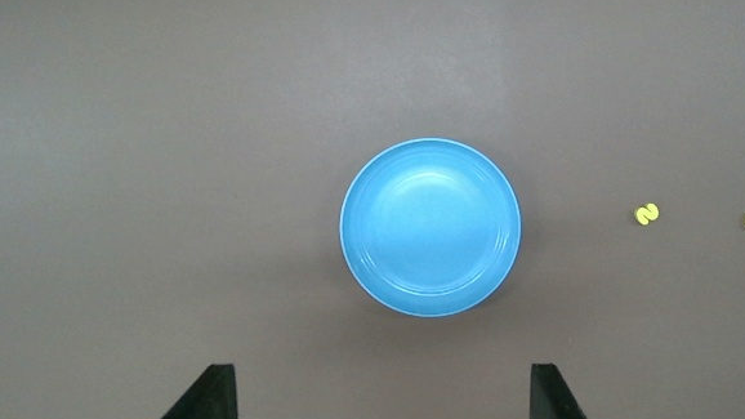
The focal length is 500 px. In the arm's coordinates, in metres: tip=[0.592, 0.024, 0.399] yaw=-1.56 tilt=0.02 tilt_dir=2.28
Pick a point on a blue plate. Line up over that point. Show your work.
Blue plate: pixel (431, 219)
Spot straight below the gripper: (413, 205)
Gap right in the picture ≈ 0.019 m
Gap up in the picture ≈ -0.017 m
Picture right, in the arm's axes = (cos(yaw), sin(yaw)) = (cos(-1.56), sin(-1.56)) = (0.011, -1.000)
Picture up, in the arm's axes = (-sin(yaw), cos(yaw)) = (1.000, 0.011)
Move = gap right × picture right + gap up × picture up = 0.019 × (0.011, -1.000) + (-0.017) × (1.000, 0.011) = (-0.017, -0.019) m
Target = tip + move = (0.592, 0.024) + (-0.017, -0.019) = (0.575, 0.005) m
Length of the move = √((-0.017)² + (-0.019)²) = 0.025 m
Lined up before the move (within 0.02 m)? 0.025 ≥ 0.02, so no
